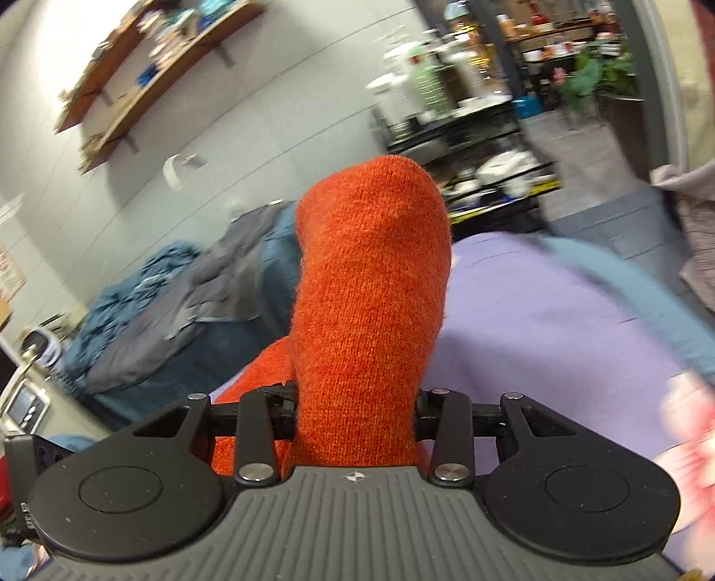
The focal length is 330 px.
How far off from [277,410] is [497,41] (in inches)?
158.98

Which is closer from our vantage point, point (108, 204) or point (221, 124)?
point (221, 124)

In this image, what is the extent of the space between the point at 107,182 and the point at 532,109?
12.389 feet

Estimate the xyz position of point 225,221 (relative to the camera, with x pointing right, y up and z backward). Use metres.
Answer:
(-0.599, 0.343, -1.460)

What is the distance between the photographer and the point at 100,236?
156.6 cm

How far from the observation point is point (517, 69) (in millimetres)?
2698

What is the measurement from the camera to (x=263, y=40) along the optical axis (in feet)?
3.112

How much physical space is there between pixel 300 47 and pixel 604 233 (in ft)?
5.114

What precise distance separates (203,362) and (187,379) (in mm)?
150

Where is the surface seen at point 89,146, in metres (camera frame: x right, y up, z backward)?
(-1.207, 0.675, -1.052)

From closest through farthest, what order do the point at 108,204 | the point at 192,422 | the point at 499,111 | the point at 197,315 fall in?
the point at 192,422 → the point at 499,111 → the point at 197,315 → the point at 108,204

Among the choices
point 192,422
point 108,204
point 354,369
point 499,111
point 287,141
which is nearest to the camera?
point 192,422

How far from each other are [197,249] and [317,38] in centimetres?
111.0

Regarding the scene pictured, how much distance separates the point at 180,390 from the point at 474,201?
113.8 cm

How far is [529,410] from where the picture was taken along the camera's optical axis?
77 millimetres

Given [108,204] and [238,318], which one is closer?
[238,318]

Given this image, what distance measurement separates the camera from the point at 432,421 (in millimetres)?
87

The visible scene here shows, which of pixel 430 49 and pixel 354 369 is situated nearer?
pixel 354 369

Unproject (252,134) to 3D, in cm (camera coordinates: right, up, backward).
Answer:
(-41.3, 64.7, -120.7)

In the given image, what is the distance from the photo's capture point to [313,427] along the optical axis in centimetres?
8.5

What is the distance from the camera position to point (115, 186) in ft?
4.478

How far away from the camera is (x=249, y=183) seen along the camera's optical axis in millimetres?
1343

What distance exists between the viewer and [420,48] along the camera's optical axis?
2.219 feet
